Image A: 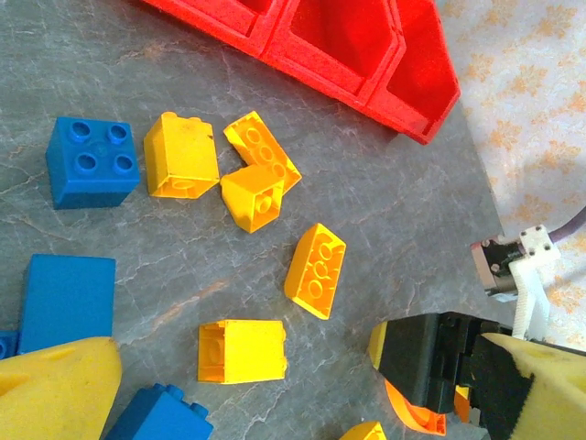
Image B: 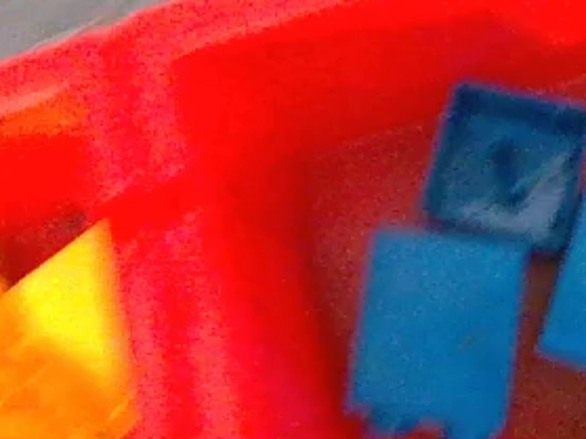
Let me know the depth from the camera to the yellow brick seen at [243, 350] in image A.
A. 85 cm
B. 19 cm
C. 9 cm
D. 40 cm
B
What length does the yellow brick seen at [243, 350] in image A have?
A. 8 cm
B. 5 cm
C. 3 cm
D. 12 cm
B
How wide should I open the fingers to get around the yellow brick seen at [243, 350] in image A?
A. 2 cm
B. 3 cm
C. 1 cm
B
